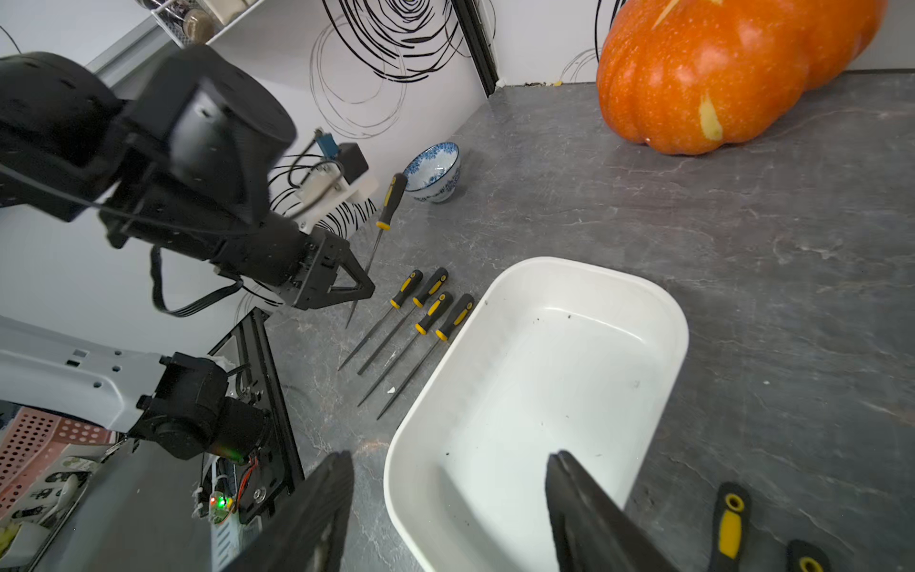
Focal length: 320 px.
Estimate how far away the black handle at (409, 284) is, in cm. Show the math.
Actual span ≈ 6.2 cm
Opposite edges: (393, 307), (420, 271)
Span in pixels = √((420 − 393)² + (307 − 271)²) = 45 px
Distance = focal length × actual span / span in pixels = 320 × 6.2 / 45 = 44.1 cm
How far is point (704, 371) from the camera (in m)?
0.252
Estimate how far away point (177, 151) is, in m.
0.188
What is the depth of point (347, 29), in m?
0.596
